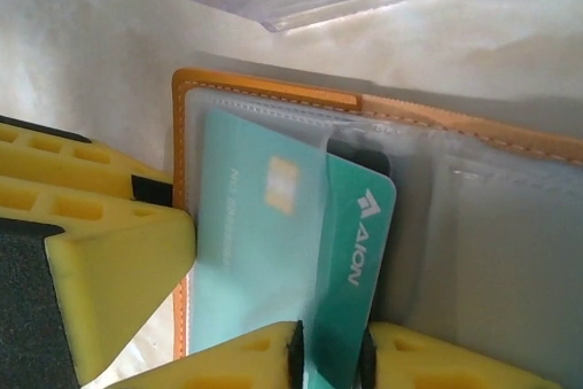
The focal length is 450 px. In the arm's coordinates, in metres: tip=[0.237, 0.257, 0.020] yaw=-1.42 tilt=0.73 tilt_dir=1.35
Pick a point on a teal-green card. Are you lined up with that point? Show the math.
Teal-green card: at (354, 239)
Spot straight below the gripper: (333, 344)
Error right in the picture ≈ 0.006 m
Error up in the picture ≈ 0.024 m
Picture right, in the arm's axes = (cos(yaw), sin(yaw)) = (cos(-1.42), sin(-1.42)) = (0.150, -0.989)
Picture up, in the arm's axes = (-sin(yaw), cos(yaw)) = (0.989, 0.150)
Move = error right × picture right + error up × picture up = 0.006 × (0.150, -0.989) + 0.024 × (0.989, 0.150) = (0.025, -0.002) m
Target = tip + move = (0.237, 0.257) + (0.025, -0.002) = (0.262, 0.255) m
Distance to move = √(0.025² + (-0.002)²) = 0.025 m
Lined up (within 0.02 m)? 0.025 ≥ 0.02, so no
